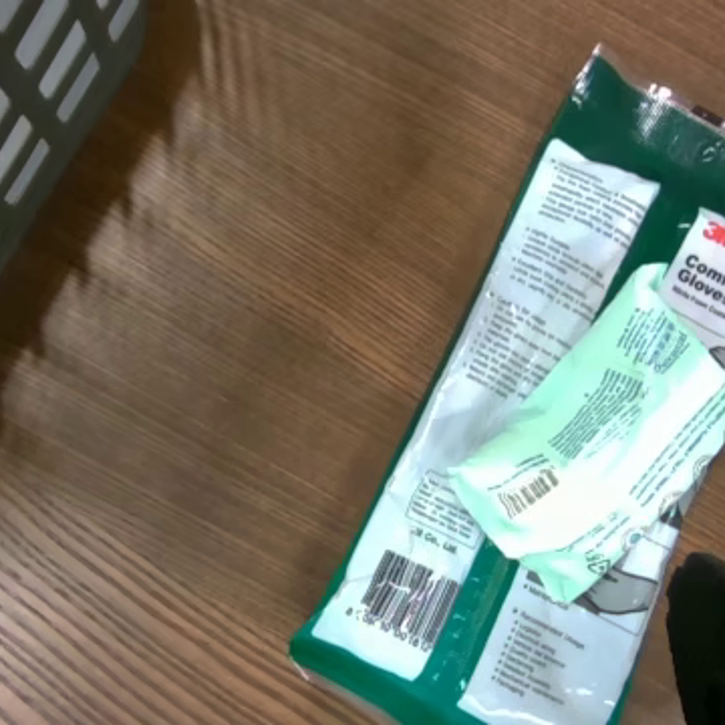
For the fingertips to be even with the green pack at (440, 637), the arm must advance 122 millimeters.
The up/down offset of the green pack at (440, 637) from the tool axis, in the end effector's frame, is 148 millimeters down.
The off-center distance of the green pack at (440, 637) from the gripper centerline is 46 millimeters to the right.
